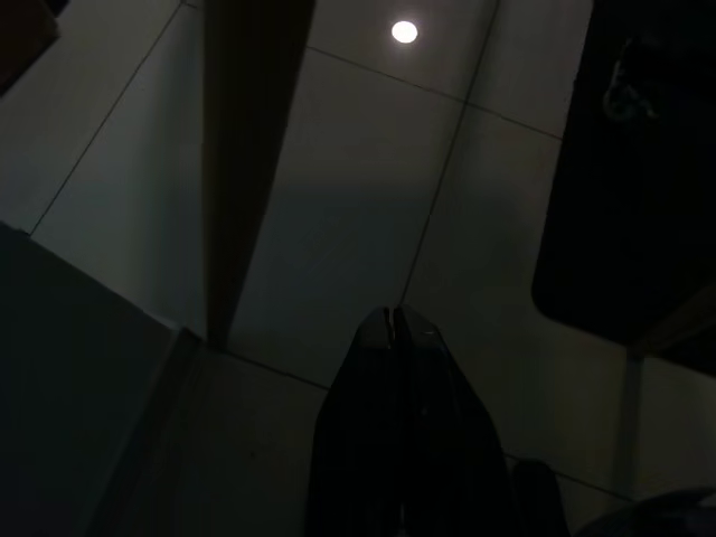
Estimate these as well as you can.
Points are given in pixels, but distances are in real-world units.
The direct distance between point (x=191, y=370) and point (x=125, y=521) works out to 191mm.
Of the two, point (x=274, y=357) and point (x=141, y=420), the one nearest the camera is point (x=141, y=420).
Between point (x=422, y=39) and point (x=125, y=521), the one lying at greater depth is point (x=422, y=39).
